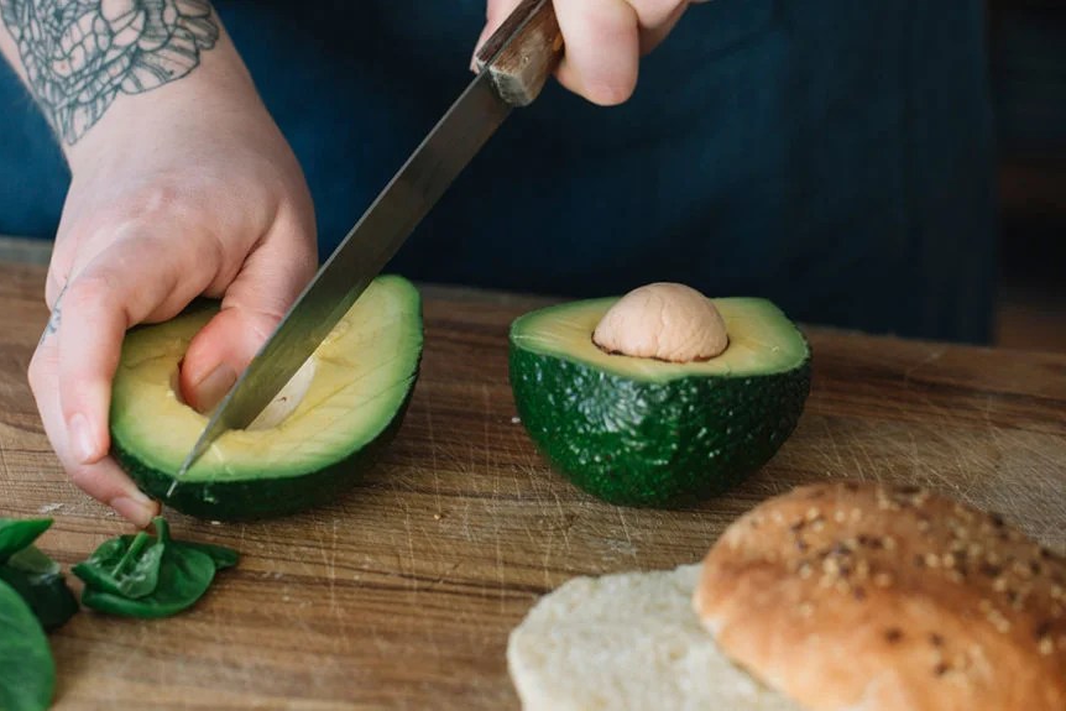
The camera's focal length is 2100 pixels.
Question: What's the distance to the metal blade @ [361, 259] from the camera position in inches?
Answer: Roughly 21.6 inches.

